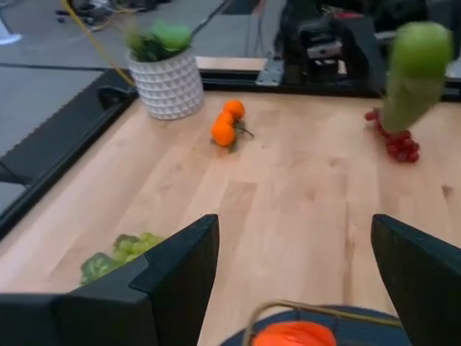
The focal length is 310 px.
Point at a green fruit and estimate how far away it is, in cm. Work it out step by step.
Pixel: (422, 49)
Edges: (389, 73), (443, 82)
Span in pixels = √((443 - 389)² + (82 - 73)²) = 55 px
Real span ≈ 3.3 cm
Depth = focal length · real span / span in pixels = 310 · 3.3 / 55 = 18.6 cm
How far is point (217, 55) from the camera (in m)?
3.023
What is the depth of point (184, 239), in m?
0.082
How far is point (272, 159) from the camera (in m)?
0.547
